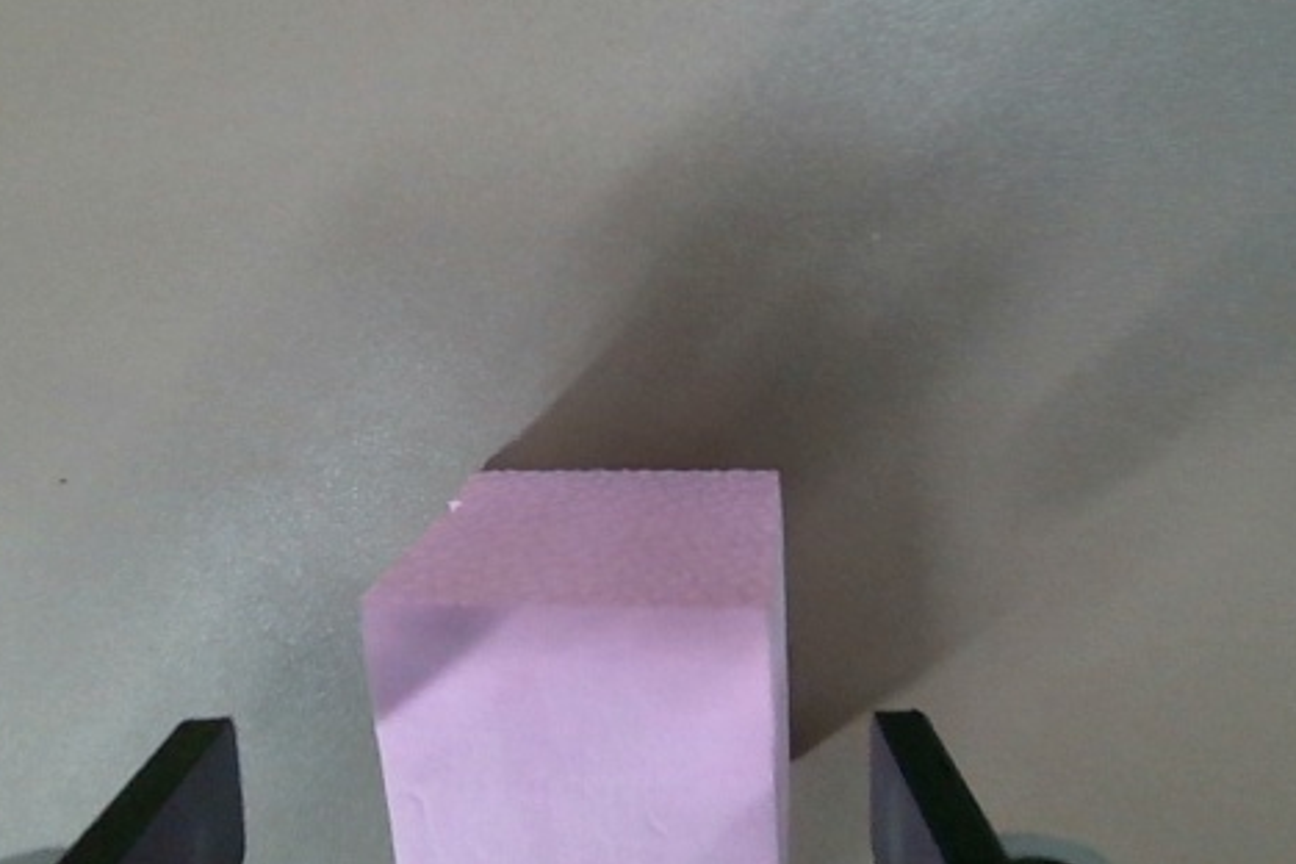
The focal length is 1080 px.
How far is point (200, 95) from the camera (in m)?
0.205
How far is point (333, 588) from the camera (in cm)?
22.5
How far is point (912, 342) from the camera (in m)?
0.195
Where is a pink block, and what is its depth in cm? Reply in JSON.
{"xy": [577, 638], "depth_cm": 15.0}
